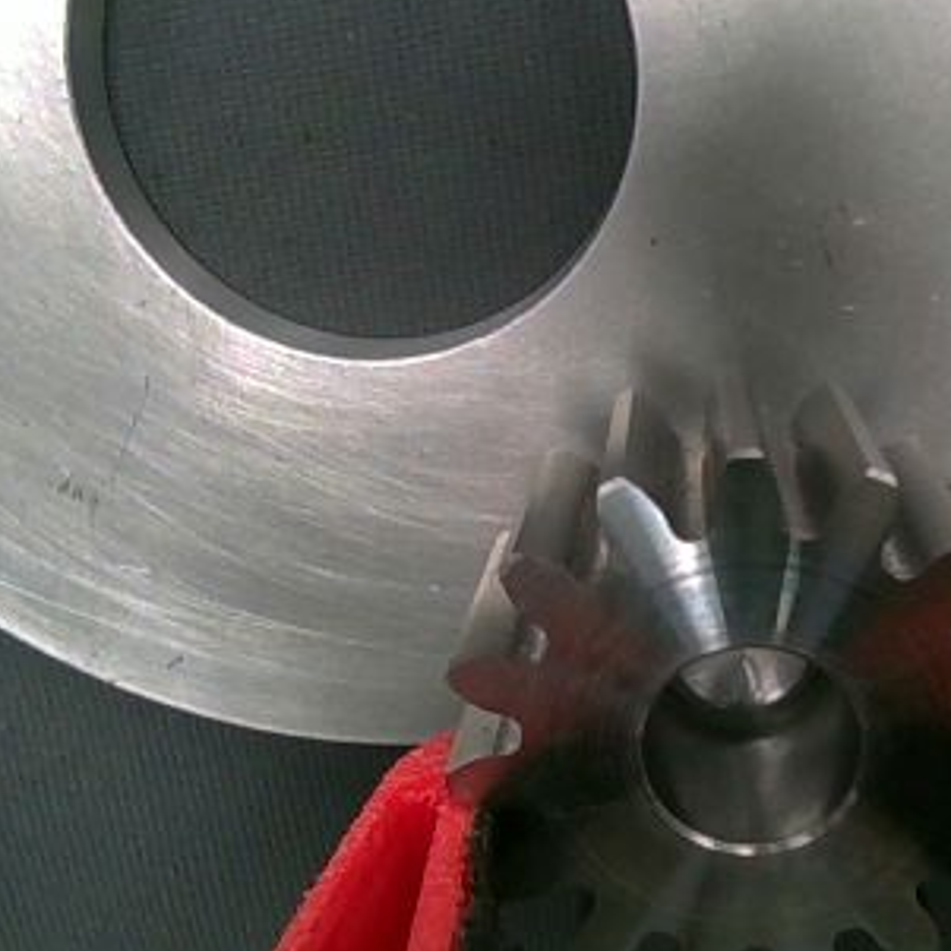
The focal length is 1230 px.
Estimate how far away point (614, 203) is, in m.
0.108
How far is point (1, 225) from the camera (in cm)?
10.8
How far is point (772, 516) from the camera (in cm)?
7.7
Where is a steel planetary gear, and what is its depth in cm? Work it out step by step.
Position in the image: (712, 633)
Edge pixels: (500, 539), (895, 796)
Apparent size = √((895 - 500)² + (796 - 539)²) = 471 px
True size ≈ 3.1 cm
Distance = focal length × true size / apparent size = 1230 × 3.1 / 471 = 8.1 cm
